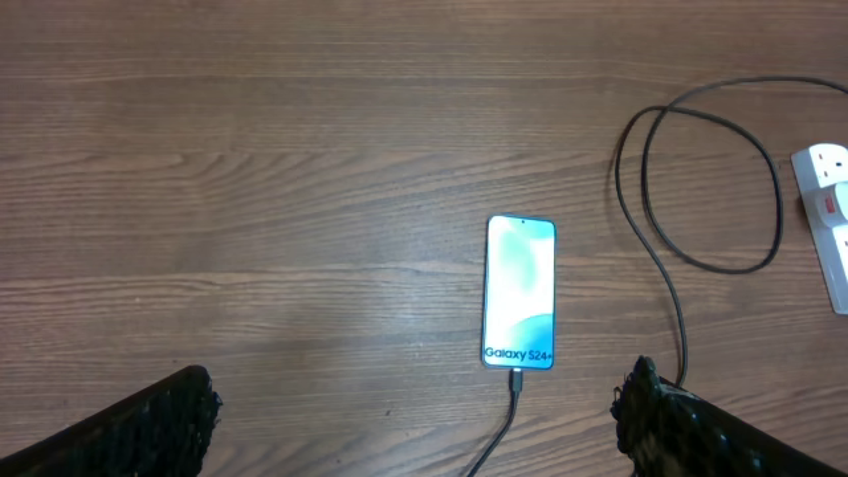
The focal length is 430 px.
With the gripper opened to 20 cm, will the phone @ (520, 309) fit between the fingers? yep
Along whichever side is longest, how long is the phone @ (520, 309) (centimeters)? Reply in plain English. The object referred to as the phone @ (520, 309) is roughly 15.8 cm long.
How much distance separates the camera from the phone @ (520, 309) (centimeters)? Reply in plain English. The z-distance from the camera to the phone @ (520, 309) is 44.8 cm.
